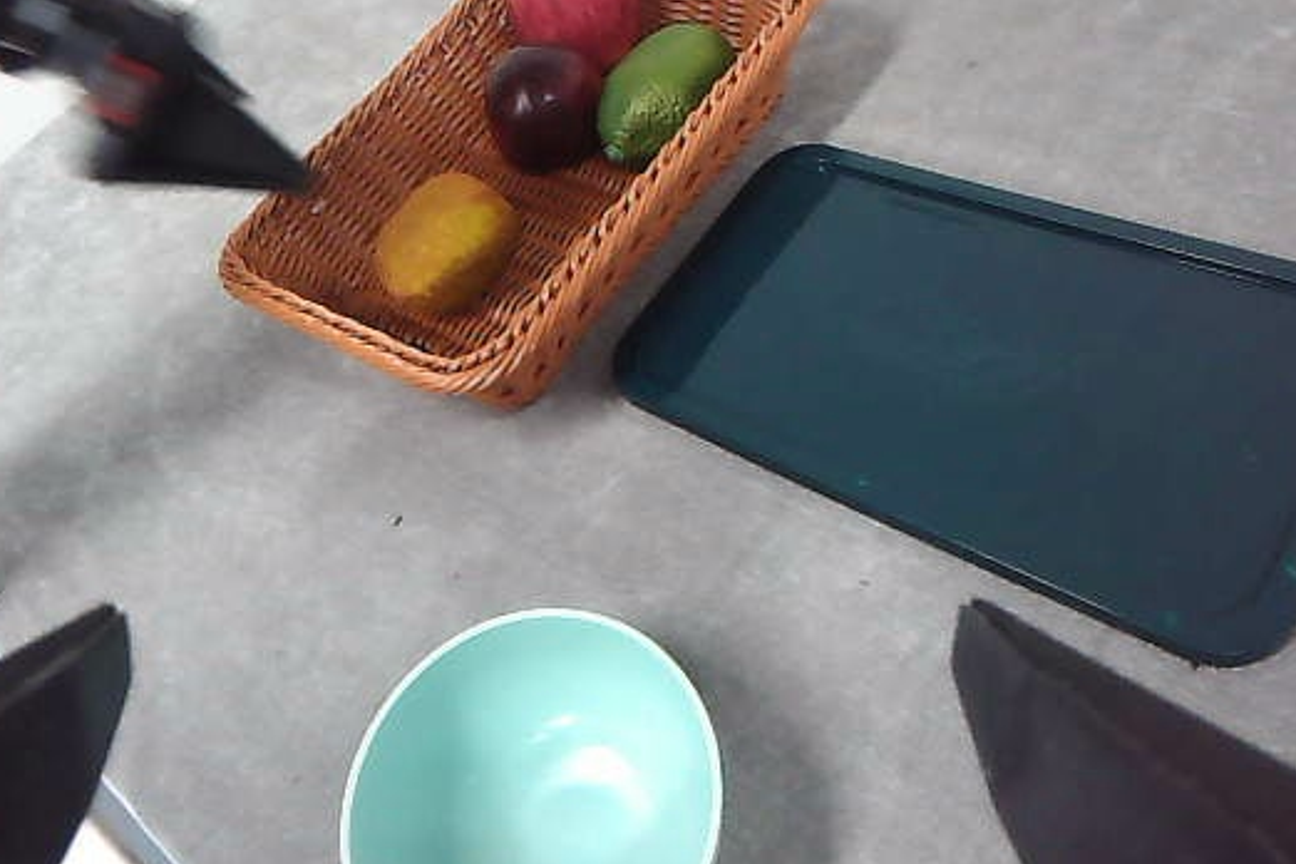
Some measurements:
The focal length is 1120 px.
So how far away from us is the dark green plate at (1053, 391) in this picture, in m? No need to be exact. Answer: 0.42 m
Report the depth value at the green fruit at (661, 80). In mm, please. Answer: 514 mm
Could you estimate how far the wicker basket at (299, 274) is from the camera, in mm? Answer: 559 mm
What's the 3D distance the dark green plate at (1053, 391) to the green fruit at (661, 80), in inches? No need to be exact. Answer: 9 in
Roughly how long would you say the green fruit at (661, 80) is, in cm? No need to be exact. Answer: 7 cm
